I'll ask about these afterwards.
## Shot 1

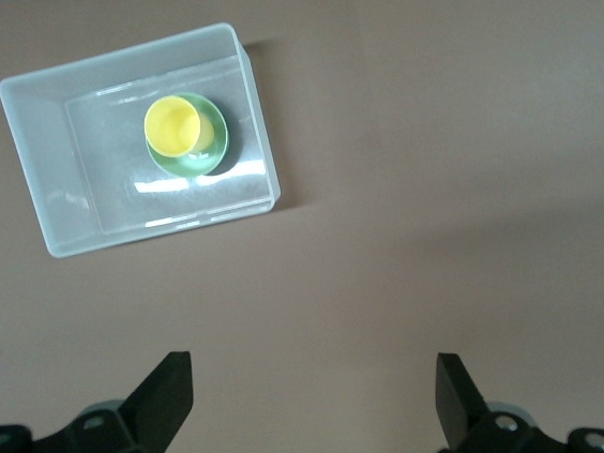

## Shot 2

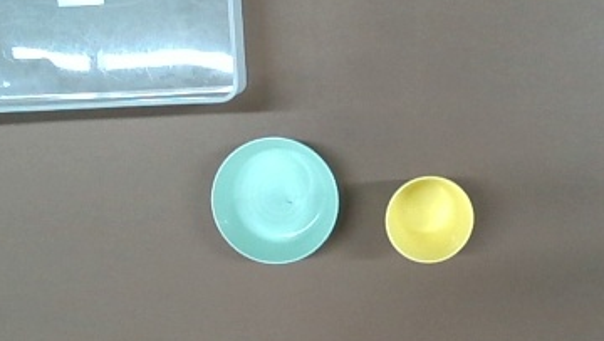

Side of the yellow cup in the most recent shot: right.
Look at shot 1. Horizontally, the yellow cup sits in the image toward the left.
